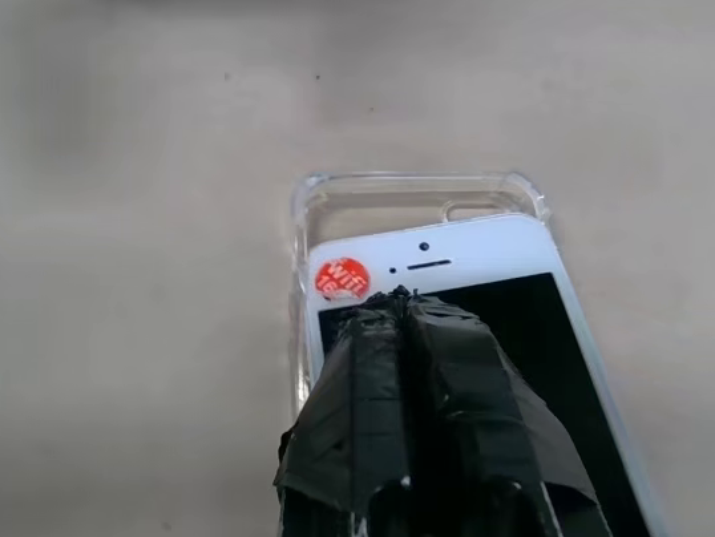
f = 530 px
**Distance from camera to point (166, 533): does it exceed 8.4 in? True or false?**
False.

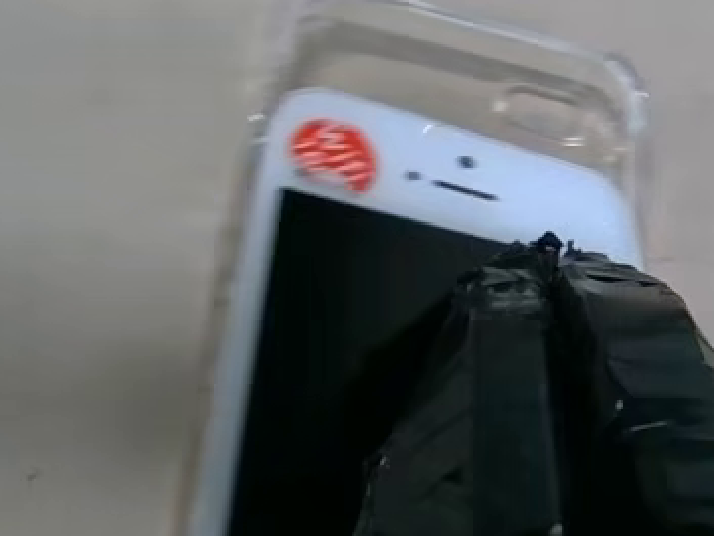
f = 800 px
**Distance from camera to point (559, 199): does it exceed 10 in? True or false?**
False.

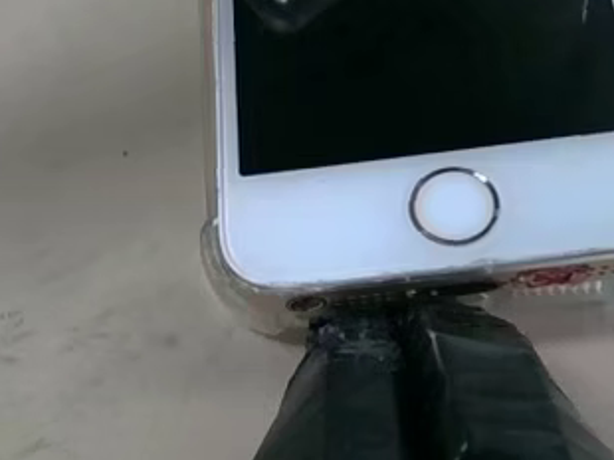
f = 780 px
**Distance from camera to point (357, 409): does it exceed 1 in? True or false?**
True.

